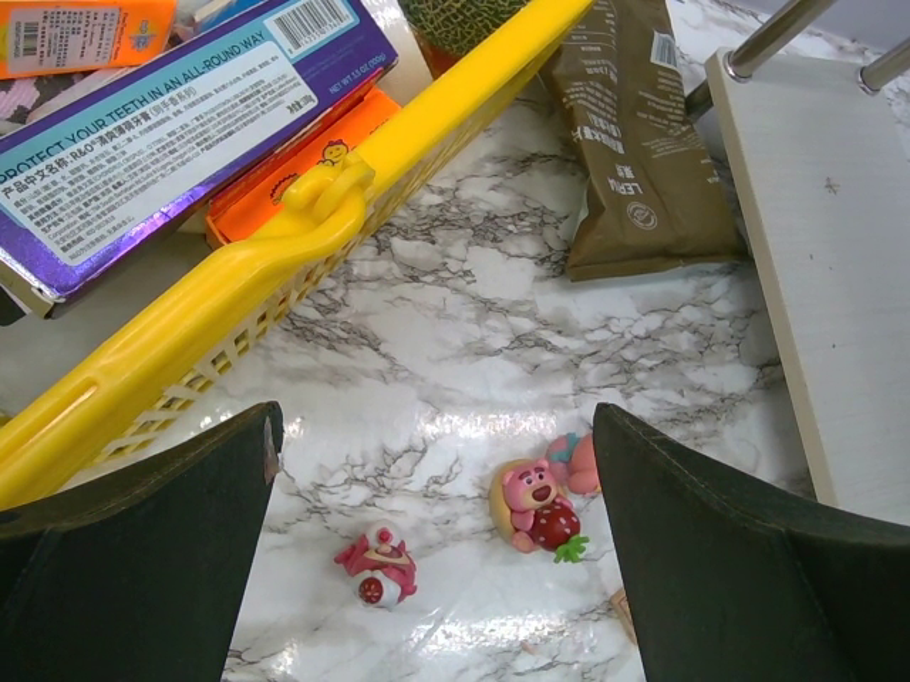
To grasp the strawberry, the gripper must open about 3.8 cm.
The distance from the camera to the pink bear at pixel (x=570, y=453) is 39.7 cm.
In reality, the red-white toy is 3.6 cm wide.
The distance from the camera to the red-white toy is 31.3 cm.
